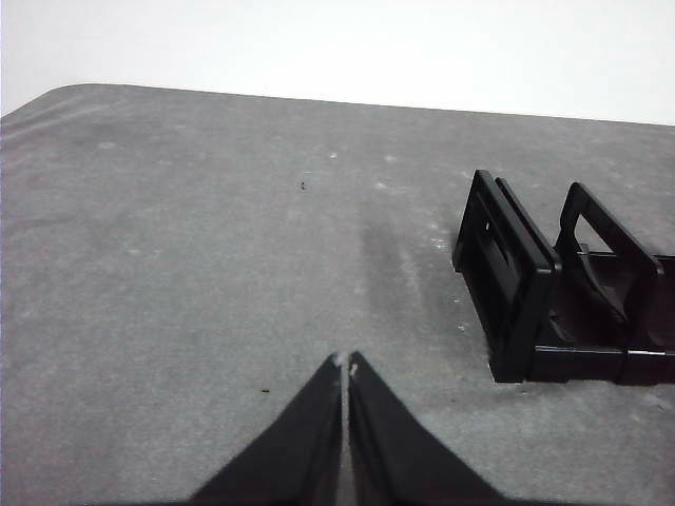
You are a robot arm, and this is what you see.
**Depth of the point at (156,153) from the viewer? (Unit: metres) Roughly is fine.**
0.50 metres.

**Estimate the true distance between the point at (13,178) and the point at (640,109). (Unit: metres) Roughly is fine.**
0.79 metres.

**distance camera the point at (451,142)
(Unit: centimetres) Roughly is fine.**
59 centimetres.

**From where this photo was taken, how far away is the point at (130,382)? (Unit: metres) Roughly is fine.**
0.25 metres.

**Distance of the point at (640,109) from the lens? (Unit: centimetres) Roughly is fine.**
70 centimetres.

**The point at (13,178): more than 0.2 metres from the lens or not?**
Yes.

